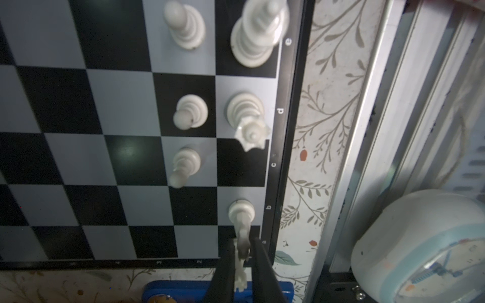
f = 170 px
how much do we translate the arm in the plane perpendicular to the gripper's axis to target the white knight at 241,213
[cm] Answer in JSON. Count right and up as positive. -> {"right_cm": 0.0, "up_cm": 0.7}
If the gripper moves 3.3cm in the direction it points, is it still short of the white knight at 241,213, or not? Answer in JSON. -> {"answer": false}
